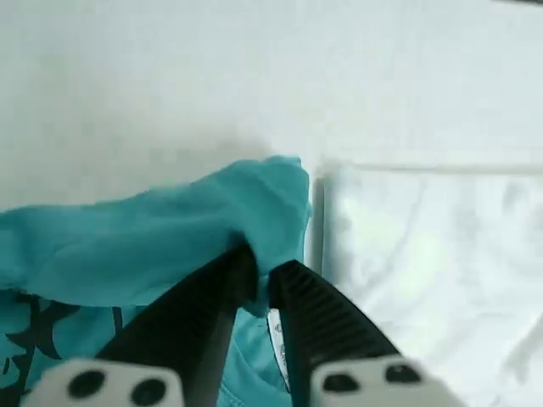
Q: How much distance lies between the surface at (521,289) and the white cloth at (423,255), point to point (centimetres)? Format: JSON
A: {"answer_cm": 6}
Q: How far back from the lens is the white cloth at (423,255) (centimetres)? Format: JSON
A: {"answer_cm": 23}
Q: Find the depth of the surface at (472,134). (in centimetres) Format: JSON
A: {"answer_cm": 26}
Q: If I'm looking through this camera, how far away is the surface at (521,289) (centimetres)? Format: JSON
A: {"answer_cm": 23}
Q: What's the range from the camera to the surface at (466,259) (centimetres)? Format: JSON
A: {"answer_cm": 23}
Q: Which is the far one, the surface at (253,153) or the surface at (302,290)? Format: JSON
A: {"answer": "surface at (253,153)"}
Q: Tell me if the surface at (527,174) is beyond 60 cm from the camera. Format: JSON
A: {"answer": false}
